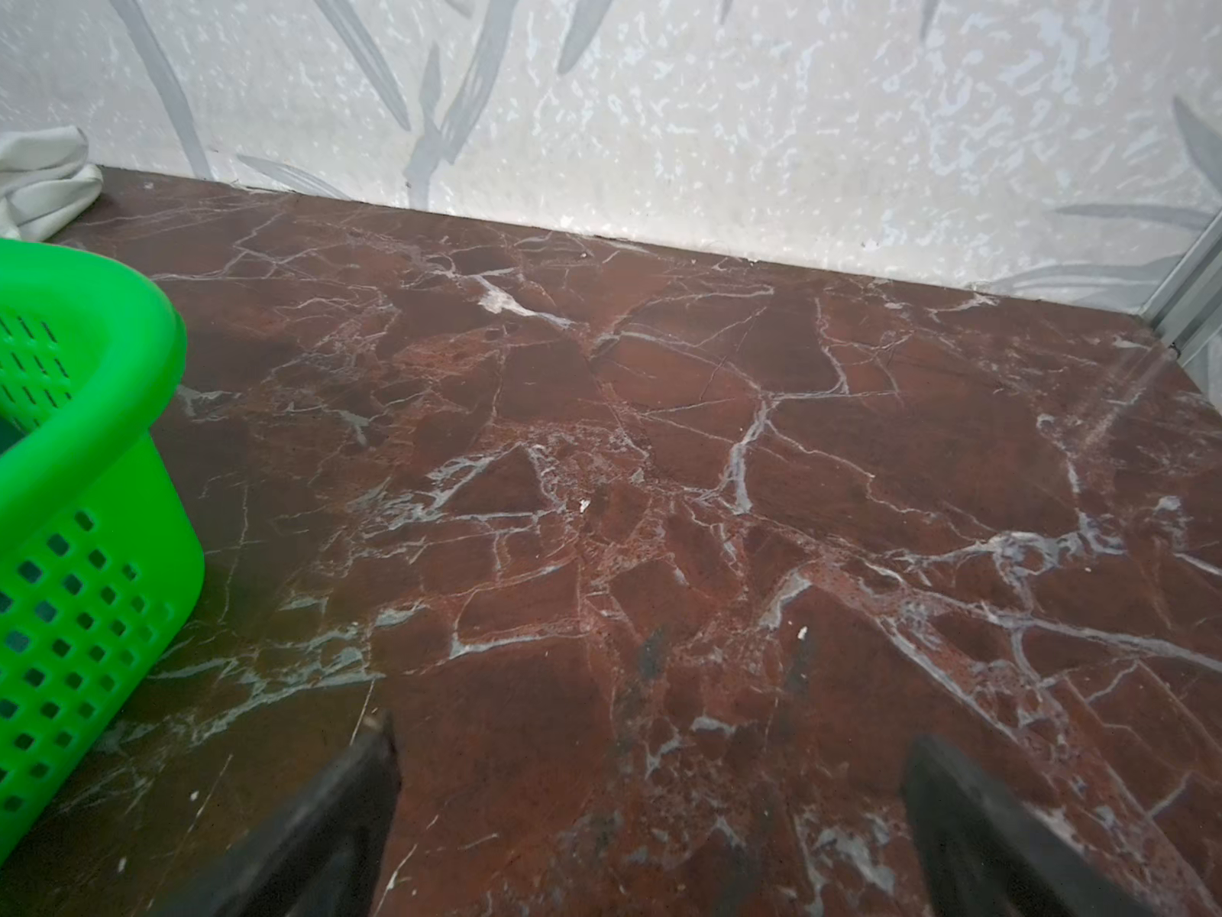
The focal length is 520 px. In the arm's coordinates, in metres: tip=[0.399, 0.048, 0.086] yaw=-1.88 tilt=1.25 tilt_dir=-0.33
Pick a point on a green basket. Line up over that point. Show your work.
Green basket: at (64, 549)
Going straight down, the gripper lands at: (624, 849)
Gap right in the picture ≈ -0.153 m
Gap up in the picture ≈ 0.052 m
Picture right, in the arm's axes = (cos(yaw), sin(yaw)) = (cos(-1.88), sin(-1.88)) = (-0.304, -0.953)
Picture up, in the arm's axes = (-sin(yaw), cos(yaw)) = (0.953, -0.304)
Move = gap right · picture right + gap up · picture up = -0.153 · (-0.304, -0.953) + 0.052 · (0.953, -0.304) = (0.096, 0.130) m
Goal = tip + move = (0.399, 0.048) + (0.096, 0.130) = (0.495, 0.178) m
Length of the move = √(0.096² + 0.130²) = 0.162 m
Lined up to begin with (within 0.02 m)? 0.162 ≥ 0.02, so no
